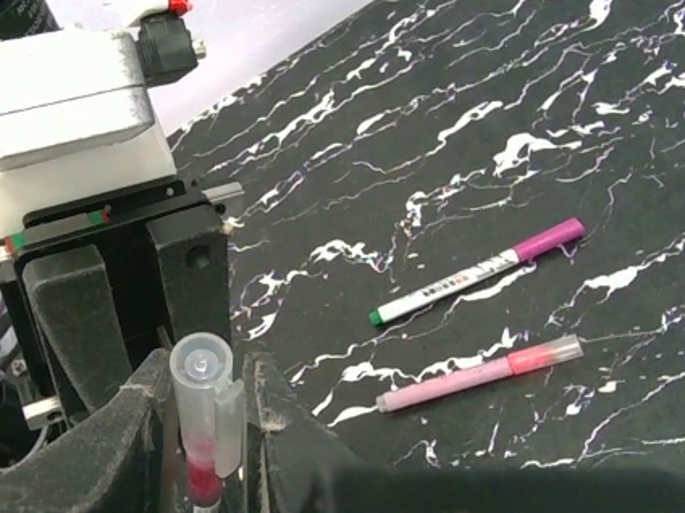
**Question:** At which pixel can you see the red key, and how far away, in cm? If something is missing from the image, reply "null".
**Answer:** null

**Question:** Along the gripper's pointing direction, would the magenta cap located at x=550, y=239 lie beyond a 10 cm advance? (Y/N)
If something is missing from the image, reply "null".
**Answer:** Y

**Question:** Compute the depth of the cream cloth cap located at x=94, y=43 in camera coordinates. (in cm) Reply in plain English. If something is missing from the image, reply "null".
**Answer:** null

